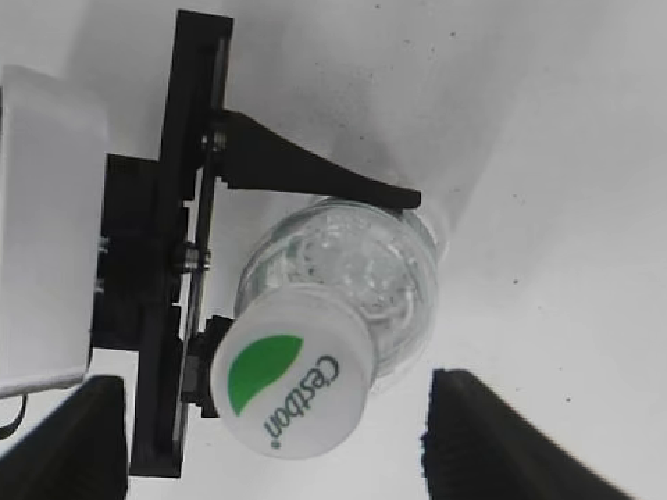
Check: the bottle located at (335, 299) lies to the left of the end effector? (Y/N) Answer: N
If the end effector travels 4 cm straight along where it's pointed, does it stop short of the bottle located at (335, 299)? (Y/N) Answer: N
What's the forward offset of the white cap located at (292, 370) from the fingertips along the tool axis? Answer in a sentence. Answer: Depth-wise, along the approach, the white cap located at (292, 370) lies in front of the fingers by 0.011 m.
